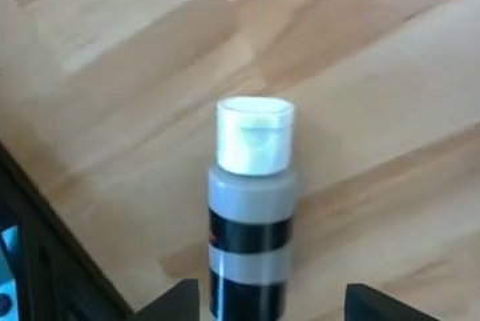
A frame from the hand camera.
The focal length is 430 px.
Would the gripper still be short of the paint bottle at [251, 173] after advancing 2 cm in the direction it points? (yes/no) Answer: Yes
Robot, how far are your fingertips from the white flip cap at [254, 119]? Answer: 6.0 cm
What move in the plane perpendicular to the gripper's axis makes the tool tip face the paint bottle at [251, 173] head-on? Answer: Left 0.4 cm, then up 2.1 cm
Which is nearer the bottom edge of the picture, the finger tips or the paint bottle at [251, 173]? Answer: The finger tips
